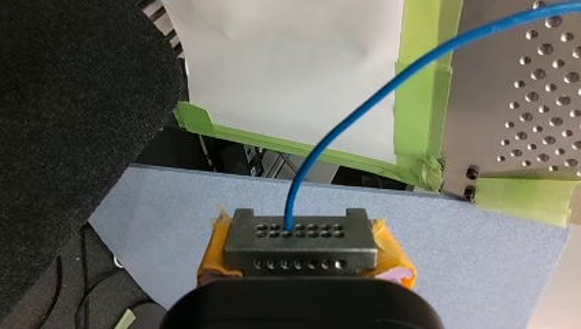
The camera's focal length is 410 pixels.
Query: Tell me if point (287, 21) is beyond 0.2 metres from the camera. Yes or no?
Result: yes
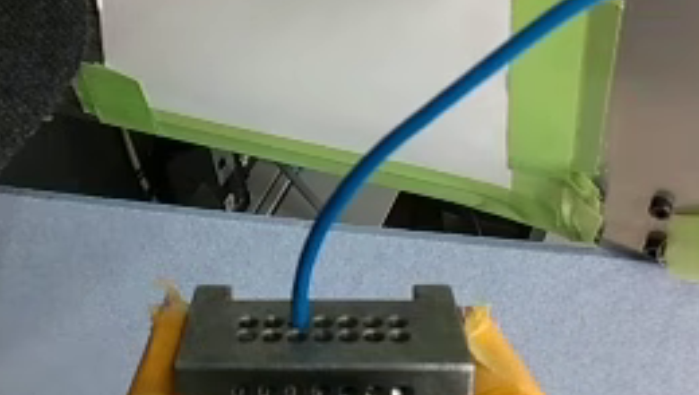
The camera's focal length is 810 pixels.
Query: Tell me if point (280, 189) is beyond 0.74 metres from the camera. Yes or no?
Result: yes
